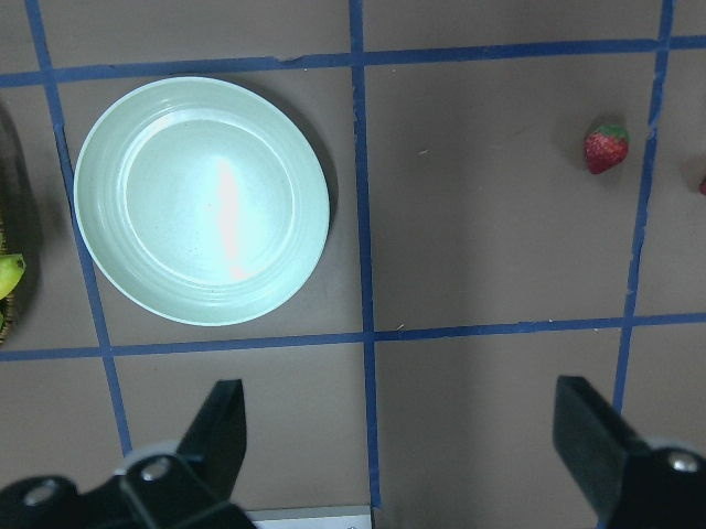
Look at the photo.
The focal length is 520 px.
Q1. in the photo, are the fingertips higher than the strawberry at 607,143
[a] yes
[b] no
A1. b

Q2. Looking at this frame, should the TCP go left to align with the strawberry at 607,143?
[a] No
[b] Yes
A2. a

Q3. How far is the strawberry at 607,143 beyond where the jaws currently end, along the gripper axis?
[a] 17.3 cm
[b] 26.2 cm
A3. b

